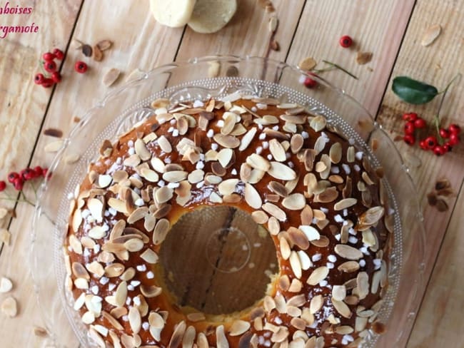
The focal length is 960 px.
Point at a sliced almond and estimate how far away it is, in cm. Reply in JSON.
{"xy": [281, 171], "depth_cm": 69.6}
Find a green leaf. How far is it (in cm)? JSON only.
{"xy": [413, 90], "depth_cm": 76.9}
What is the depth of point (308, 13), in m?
0.788
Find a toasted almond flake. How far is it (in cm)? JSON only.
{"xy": [348, 252], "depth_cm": 69.6}
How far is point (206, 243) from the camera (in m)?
0.784
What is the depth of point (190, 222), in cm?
78.3
